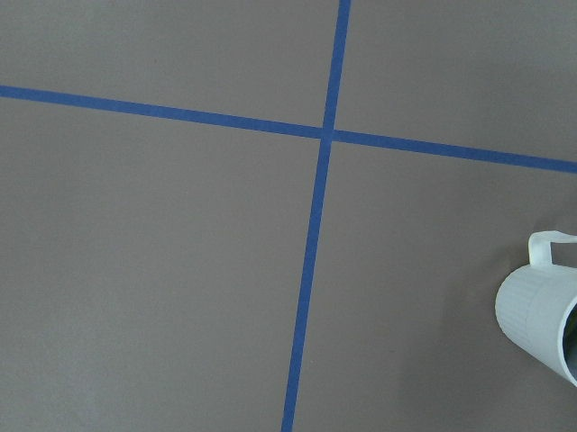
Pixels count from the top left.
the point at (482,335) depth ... 36.9 cm
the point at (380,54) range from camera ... 36.4 cm
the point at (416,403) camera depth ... 37.1 cm
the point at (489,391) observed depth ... 37.0 cm
